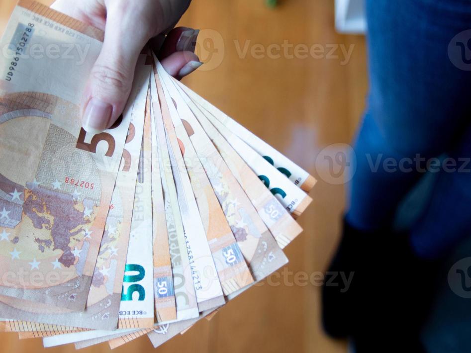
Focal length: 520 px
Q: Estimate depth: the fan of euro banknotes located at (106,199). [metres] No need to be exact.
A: 0.26 metres
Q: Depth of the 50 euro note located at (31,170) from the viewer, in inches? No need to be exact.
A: 10 inches
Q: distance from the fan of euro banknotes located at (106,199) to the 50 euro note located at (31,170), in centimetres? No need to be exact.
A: 4 centimetres
